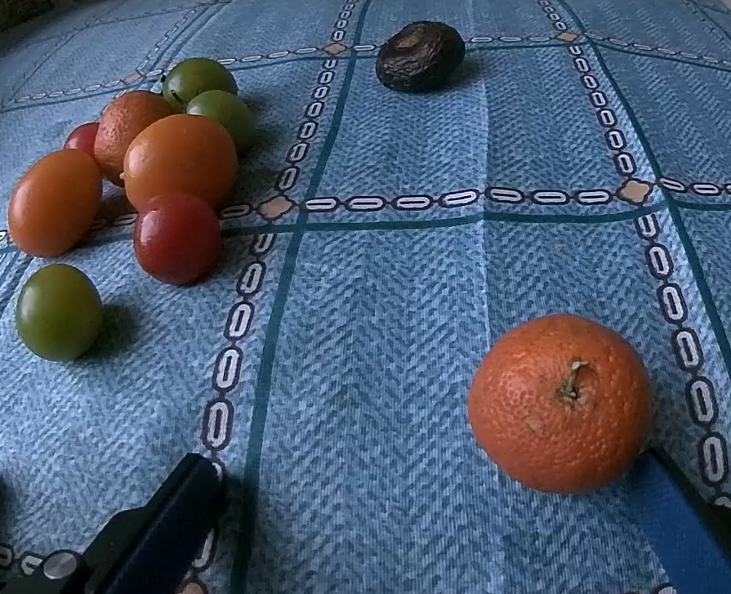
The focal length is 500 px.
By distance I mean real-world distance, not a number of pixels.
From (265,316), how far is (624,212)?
121 millimetres

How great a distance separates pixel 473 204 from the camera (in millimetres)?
160

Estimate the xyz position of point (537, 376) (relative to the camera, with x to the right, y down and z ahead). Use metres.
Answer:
(0.032, 0.015, 0.088)

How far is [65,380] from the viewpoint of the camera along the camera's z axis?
0.446 feet

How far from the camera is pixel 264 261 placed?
0.516ft

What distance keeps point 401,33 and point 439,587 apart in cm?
22.1

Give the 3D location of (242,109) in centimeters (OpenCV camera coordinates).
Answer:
(-5.0, -7.5, 18.7)

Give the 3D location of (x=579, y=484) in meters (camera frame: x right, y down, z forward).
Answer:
(0.040, 0.036, 0.085)

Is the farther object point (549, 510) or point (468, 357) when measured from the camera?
point (468, 357)

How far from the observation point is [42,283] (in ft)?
0.42

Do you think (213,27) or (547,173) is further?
(213,27)

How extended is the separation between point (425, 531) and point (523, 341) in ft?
0.15

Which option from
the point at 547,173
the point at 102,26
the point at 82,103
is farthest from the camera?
the point at 102,26

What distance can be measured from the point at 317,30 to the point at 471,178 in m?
0.17

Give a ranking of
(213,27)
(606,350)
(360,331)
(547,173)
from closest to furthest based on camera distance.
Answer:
(606,350), (360,331), (547,173), (213,27)

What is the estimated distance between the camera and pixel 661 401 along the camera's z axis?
0.11m

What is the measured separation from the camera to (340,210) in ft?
0.55

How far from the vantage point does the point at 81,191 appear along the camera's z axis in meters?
0.16

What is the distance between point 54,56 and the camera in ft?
1.03

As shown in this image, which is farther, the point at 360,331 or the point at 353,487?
the point at 360,331

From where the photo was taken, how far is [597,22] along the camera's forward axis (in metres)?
0.24

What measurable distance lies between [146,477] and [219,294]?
60mm

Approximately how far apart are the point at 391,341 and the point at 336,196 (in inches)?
2.51
